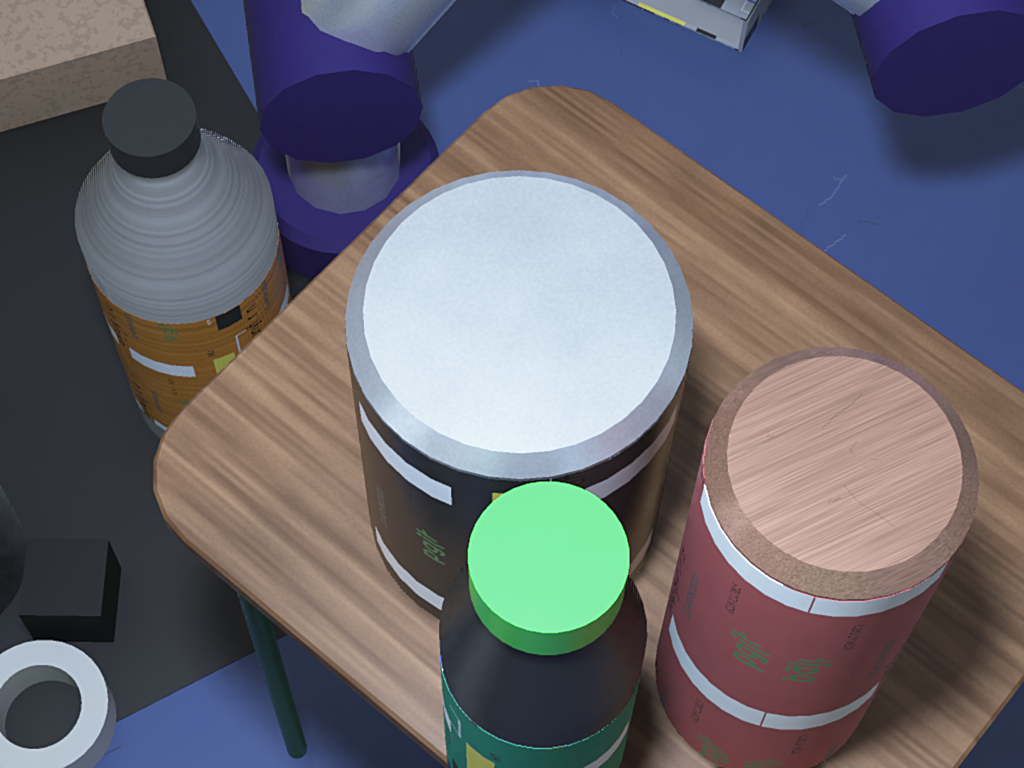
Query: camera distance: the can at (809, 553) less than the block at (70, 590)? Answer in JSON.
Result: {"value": true}
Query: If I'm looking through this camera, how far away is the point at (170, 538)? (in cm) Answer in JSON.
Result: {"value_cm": 79.7}
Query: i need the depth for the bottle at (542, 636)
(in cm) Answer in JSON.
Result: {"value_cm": 37.5}
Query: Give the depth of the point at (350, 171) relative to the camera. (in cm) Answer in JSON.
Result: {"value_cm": 79.4}
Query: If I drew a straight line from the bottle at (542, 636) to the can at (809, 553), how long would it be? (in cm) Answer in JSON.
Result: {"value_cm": 5.2}
